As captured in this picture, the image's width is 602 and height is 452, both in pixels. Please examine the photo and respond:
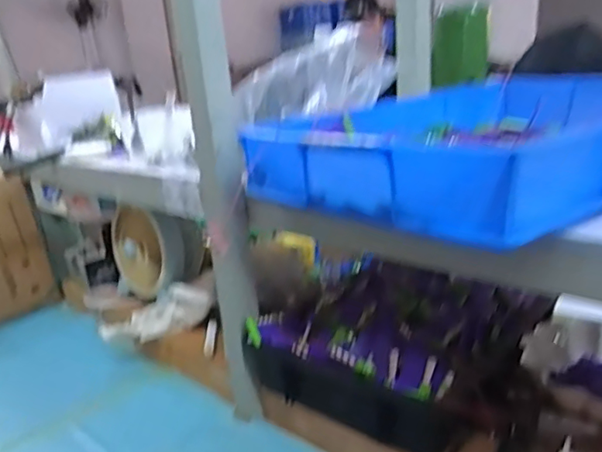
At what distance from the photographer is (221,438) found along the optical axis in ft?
2.61

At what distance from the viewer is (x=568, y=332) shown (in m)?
0.82

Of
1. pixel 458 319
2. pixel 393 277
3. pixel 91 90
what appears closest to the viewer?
pixel 458 319

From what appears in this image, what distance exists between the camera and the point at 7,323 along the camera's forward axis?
1233 mm

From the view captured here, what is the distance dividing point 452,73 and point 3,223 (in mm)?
993

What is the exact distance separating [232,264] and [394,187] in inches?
12.83

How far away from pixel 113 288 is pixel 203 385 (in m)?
0.44

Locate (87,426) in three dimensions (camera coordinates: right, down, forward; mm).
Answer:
(-348, 326, 853)

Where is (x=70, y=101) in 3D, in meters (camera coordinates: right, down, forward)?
(-0.547, -0.288, 1.337)

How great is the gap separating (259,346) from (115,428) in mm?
300

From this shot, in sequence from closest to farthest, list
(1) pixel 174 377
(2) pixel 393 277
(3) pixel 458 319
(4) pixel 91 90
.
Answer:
(3) pixel 458 319
(2) pixel 393 277
(1) pixel 174 377
(4) pixel 91 90

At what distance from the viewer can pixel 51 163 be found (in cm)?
118.2

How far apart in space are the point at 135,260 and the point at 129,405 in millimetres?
316

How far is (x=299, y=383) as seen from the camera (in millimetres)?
734

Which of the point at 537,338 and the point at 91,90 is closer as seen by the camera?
the point at 537,338

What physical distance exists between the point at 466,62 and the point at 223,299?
723 mm

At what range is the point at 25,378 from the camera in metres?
1.02

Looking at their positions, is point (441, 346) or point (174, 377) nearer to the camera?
point (441, 346)

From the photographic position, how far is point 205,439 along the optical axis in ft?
2.60

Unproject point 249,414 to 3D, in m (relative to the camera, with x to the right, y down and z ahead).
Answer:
(-0.080, 0.287, 0.814)

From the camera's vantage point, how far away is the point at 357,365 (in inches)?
26.71

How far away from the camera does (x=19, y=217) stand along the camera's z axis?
1.22 metres

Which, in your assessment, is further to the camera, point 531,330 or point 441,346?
point 531,330
